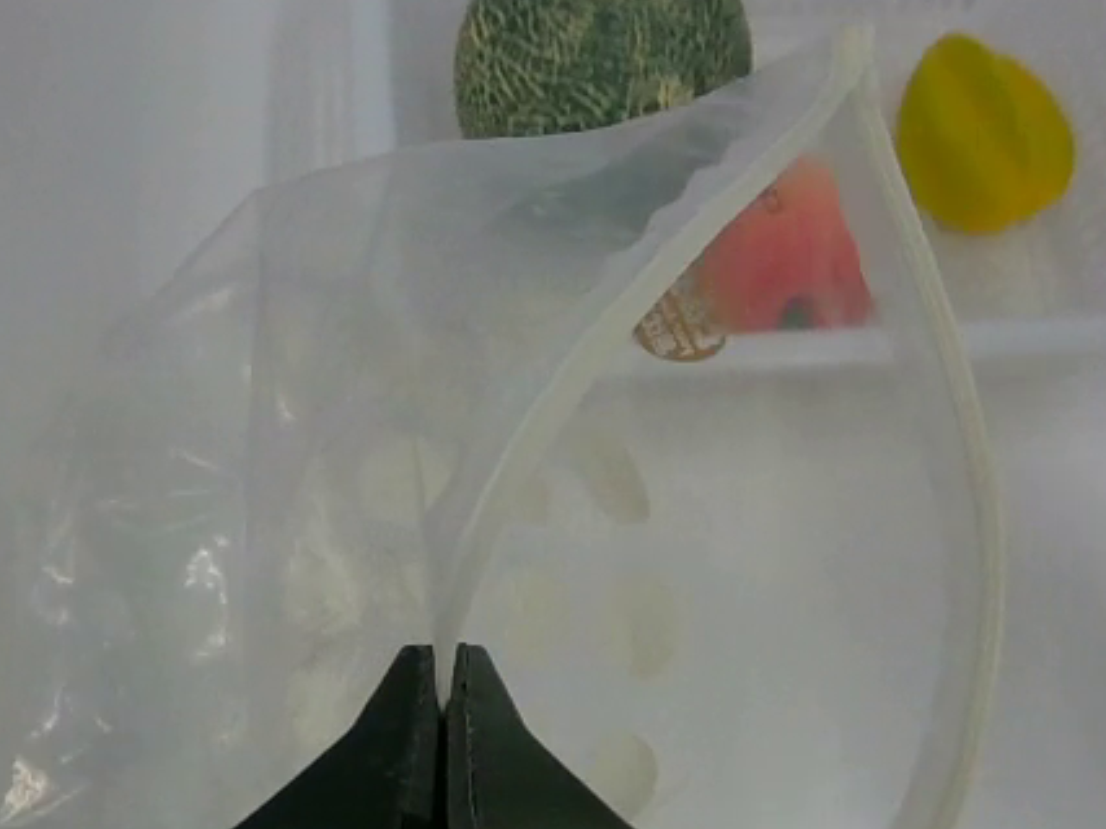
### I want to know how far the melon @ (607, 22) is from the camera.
36.3 cm

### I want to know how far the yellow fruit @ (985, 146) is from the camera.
43.1 cm

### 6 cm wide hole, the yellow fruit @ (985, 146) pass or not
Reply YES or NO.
NO

